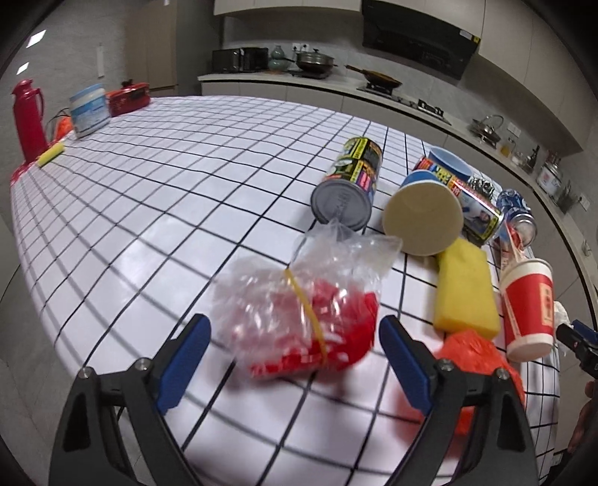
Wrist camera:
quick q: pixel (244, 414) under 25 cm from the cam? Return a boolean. true
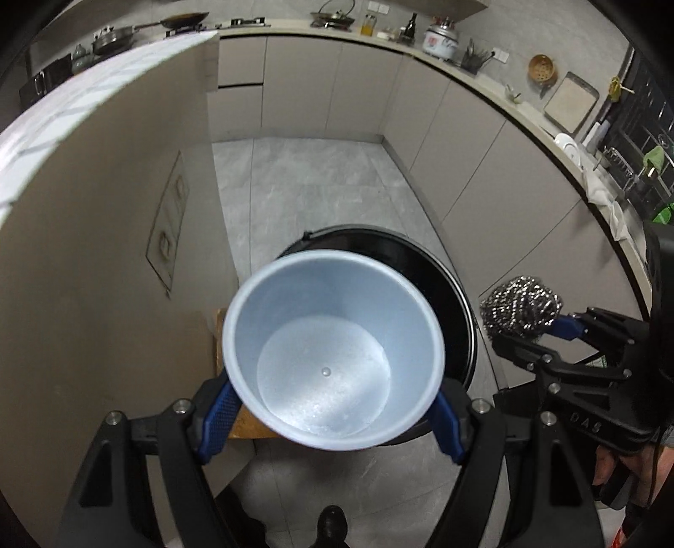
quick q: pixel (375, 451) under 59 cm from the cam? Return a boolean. false
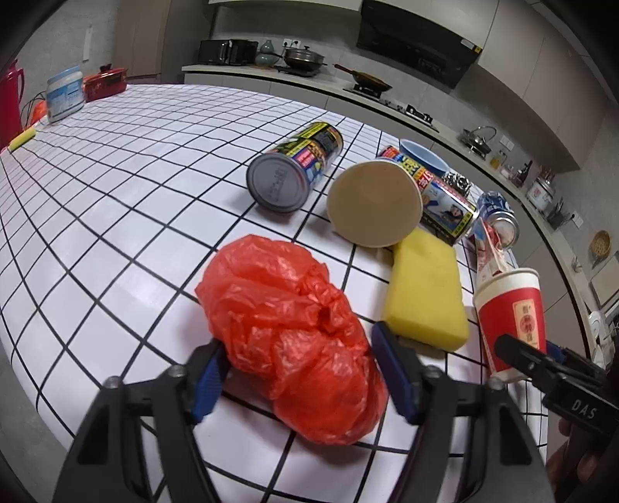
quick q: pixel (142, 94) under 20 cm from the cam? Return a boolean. false
